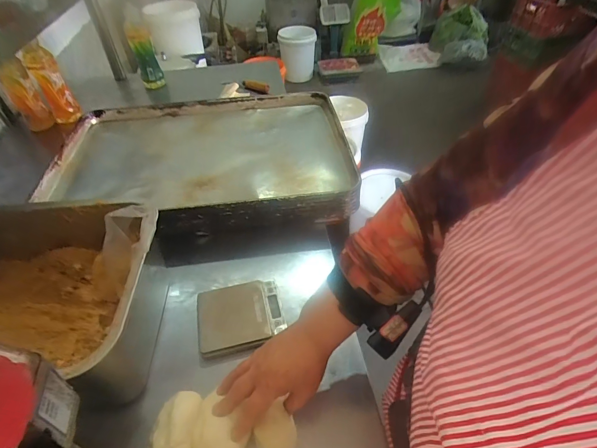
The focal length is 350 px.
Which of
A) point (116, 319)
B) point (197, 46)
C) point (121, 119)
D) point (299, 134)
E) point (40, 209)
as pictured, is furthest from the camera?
point (197, 46)

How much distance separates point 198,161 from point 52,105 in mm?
532

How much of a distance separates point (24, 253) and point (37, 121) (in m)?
0.582

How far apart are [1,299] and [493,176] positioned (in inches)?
26.10

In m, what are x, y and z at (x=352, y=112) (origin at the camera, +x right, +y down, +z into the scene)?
(0.322, -0.663, 2.082)

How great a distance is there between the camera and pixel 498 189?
0.273 metres

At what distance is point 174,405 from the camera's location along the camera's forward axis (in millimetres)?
413

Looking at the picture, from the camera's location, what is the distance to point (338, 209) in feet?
2.106

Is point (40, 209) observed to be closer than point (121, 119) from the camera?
Yes

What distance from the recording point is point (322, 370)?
0.389 metres

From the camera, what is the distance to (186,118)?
2.837 feet

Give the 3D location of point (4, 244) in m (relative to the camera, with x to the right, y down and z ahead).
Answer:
(-0.441, 0.030, 0.523)

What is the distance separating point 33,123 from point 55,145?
78 millimetres

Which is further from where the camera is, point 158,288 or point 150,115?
point 150,115

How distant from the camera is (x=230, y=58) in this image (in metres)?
2.536

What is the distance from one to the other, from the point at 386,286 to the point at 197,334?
1.036 feet

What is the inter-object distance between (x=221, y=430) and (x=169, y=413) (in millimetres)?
65

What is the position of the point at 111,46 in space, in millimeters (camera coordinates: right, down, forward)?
(-591, -561, 1104)

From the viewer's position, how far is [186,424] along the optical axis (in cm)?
40.0

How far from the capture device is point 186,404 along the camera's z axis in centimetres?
41.9

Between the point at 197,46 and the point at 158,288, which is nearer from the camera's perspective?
the point at 158,288

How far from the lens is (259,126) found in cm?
81.5

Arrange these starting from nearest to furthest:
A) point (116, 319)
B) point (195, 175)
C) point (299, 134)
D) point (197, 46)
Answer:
point (116, 319) < point (195, 175) < point (299, 134) < point (197, 46)
